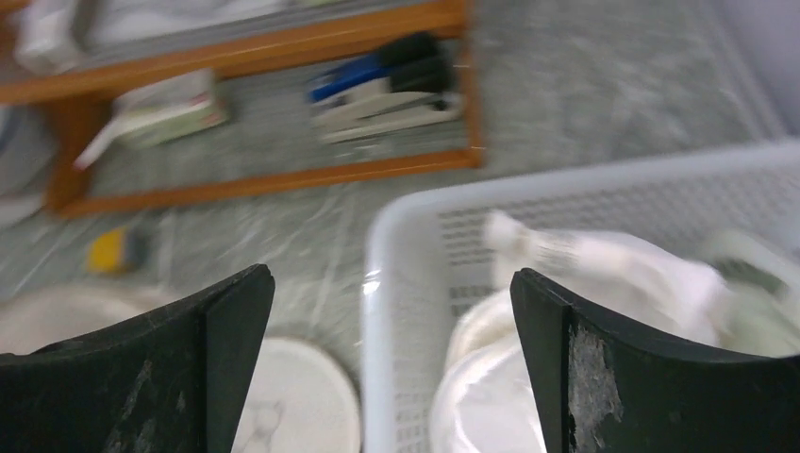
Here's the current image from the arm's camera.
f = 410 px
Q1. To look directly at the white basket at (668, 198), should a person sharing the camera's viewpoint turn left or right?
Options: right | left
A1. right

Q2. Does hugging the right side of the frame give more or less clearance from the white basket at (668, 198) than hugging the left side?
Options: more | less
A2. less

